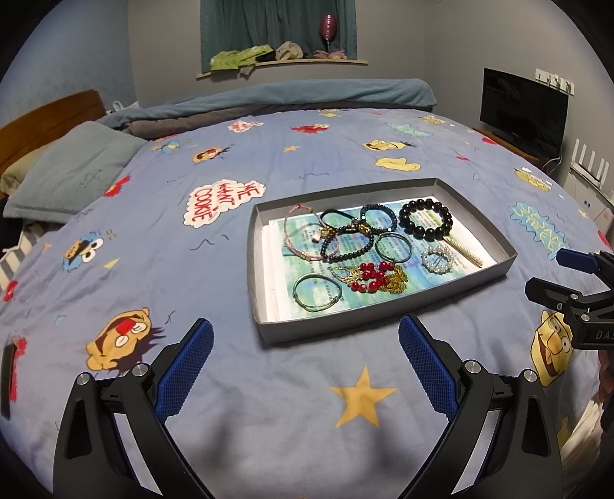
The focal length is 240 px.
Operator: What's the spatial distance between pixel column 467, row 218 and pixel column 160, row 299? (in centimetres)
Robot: The direct distance between pixel column 467, row 218 and pixel column 160, row 299 works out to 41.8 cm.
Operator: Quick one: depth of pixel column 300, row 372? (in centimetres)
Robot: Looking through the camera, pixel column 300, row 372 is about 17.3 cm away.
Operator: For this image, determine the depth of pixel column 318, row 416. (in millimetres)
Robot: The range from the camera to pixel column 318, row 416 is 147 mm.
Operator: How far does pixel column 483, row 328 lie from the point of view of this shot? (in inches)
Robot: In camera coordinates, pixel column 483, row 328 has a depth of 6.8 in.
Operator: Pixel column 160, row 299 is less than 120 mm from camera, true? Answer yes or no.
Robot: No.
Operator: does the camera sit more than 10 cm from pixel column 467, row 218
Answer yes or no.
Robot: Yes.
